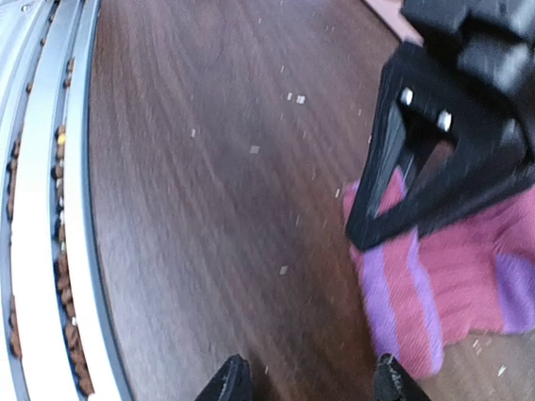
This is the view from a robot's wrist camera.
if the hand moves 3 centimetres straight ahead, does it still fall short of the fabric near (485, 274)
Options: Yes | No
Yes
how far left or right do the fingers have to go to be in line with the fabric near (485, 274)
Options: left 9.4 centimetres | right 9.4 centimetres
right 9.4 centimetres
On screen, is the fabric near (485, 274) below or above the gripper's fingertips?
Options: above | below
above
